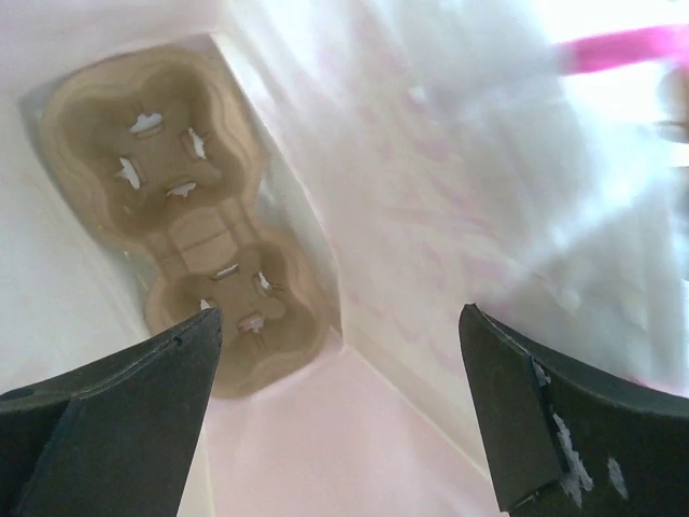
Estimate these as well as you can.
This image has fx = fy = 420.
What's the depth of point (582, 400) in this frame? Around 7.3cm
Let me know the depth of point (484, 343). Around 12.4cm
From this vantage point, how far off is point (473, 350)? Around 13.5cm
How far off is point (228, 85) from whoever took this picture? Around 26.9cm
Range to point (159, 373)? Around 9.9cm
